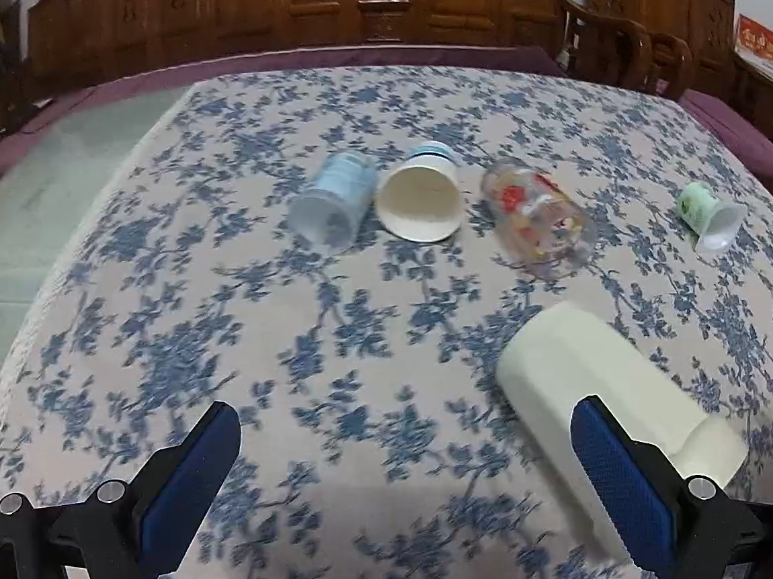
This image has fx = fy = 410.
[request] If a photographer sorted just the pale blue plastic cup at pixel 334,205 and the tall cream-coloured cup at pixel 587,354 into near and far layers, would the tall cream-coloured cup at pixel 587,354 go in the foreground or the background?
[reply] the foreground
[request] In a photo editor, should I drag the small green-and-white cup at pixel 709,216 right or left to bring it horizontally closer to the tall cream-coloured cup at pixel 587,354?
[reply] left
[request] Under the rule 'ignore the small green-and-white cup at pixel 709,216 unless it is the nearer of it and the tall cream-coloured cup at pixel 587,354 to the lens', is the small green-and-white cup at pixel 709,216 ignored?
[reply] yes
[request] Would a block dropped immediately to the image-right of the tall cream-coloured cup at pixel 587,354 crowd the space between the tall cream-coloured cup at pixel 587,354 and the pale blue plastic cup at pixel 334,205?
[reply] no
